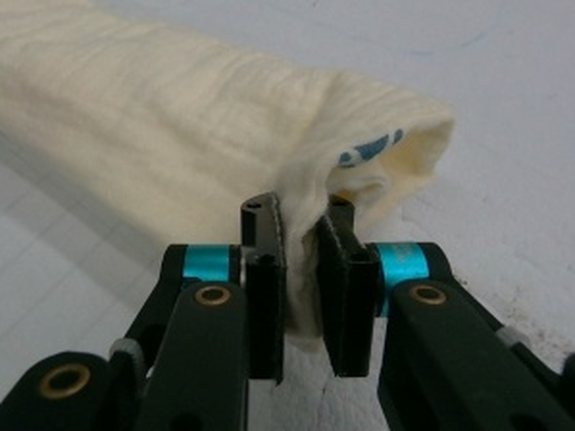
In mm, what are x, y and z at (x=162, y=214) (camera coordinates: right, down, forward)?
(-35, 0, 116)

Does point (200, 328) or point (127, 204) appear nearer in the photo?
point (200, 328)

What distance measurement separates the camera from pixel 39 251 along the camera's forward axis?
129 mm

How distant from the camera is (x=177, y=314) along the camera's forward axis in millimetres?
62

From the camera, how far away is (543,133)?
15.2 cm

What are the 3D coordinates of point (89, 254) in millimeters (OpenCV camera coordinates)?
(-63, 13, 128)

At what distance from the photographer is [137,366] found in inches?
2.40

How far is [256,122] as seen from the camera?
0.411 ft

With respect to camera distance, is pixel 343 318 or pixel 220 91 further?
pixel 220 91

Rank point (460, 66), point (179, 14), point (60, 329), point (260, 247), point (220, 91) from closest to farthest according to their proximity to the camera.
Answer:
point (260, 247), point (60, 329), point (220, 91), point (460, 66), point (179, 14)

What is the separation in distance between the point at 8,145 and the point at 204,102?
0.085m

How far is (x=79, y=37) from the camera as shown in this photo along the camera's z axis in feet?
0.520

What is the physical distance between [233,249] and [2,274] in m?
0.090

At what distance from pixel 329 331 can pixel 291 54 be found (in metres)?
0.129

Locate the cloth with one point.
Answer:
[160,118]

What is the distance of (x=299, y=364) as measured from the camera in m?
0.100

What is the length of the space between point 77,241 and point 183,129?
0.166ft

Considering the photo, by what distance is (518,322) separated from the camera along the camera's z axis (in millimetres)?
117
